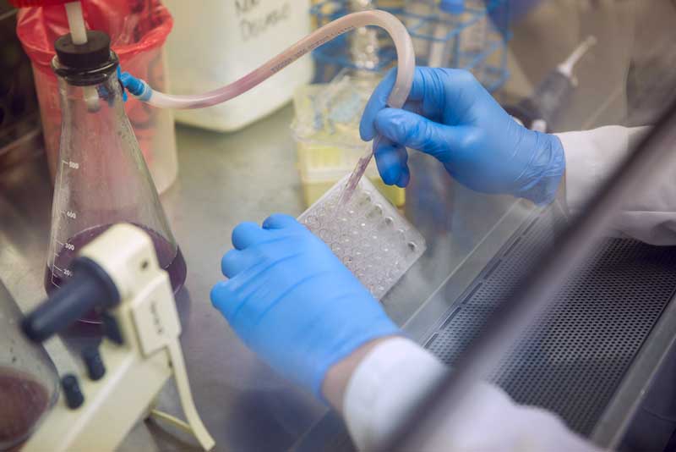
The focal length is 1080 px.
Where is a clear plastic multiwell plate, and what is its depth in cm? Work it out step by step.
Position in the image: (366, 235)
Endpoints: (322, 196), (406, 269)
Span in the image = sqrt((406 - 322)^2 + (269 - 196)^2) = 111 px
True span: about 9.7 cm
Depth = focal length * true span / span in the image = 1080 * 9.7 / 111 = 94.4 cm
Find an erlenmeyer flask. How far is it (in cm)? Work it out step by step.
Position in the image: (100, 162)
Endpoints: (88, 33), (174, 289)
Span in the image = sqrt((174 - 88)^2 + (289 - 33)^2) = 270 px
True span: about 22.2 cm
Depth = focal length * true span / span in the image = 1080 * 22.2 / 270 = 88.8 cm
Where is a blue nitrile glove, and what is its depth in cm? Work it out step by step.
Position in the image: (462, 137)
Endpoints: (367, 103), (562, 174)
Span in the image = sqrt((562 - 367)^2 + (174 - 103)^2) = 208 px
True span: about 18.2 cm
Depth = focal length * true span / span in the image = 1080 * 18.2 / 208 = 94.5 cm
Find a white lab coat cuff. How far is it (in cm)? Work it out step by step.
Position in the image: (591, 160)
Endpoints: (568, 207), (613, 125)
Span in the image = sqrt((613 - 568)^2 + (207 - 125)^2) = 94 px
True span: about 8.2 cm
Depth = focal length * true span / span in the image = 1080 * 8.2 / 94 = 94.2 cm
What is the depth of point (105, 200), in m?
0.899
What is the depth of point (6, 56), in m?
1.066
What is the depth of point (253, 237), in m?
0.845
